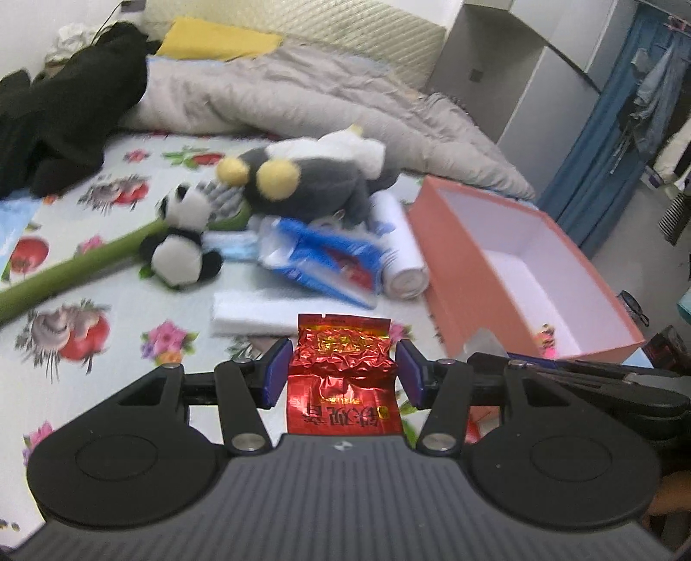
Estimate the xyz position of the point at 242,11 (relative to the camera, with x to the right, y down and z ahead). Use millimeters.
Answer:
(-573, -1461, 1302)

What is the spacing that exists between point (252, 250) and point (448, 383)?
0.340 m

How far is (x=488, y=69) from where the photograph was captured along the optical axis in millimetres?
1803

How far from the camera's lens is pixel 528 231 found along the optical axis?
591 mm

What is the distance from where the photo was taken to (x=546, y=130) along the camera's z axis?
1769mm

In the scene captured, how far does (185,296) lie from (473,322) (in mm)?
327

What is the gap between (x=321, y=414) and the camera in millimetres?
128

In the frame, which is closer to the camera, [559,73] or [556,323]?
[556,323]

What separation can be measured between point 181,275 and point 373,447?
323 mm

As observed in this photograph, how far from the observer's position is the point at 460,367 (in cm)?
10.1

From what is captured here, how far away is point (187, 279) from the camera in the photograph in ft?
1.075

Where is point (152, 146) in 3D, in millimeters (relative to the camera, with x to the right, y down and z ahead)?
(-383, -249, 528)

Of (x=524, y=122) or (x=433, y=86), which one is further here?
(x=433, y=86)

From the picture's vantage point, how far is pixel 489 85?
5.985 feet

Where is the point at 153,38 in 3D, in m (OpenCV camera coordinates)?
(-1.074, -1.311, 1.210)

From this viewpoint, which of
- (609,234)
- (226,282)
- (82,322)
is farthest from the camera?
(609,234)

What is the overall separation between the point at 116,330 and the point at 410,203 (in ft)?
1.757

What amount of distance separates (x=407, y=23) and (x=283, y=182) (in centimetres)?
188.9

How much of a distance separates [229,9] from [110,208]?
166.4 centimetres

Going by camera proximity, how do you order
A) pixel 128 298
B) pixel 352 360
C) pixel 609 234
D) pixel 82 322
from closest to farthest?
1. pixel 352 360
2. pixel 82 322
3. pixel 128 298
4. pixel 609 234

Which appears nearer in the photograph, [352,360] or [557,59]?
[352,360]

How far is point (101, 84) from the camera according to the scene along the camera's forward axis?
372mm

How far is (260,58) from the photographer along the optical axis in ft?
3.375
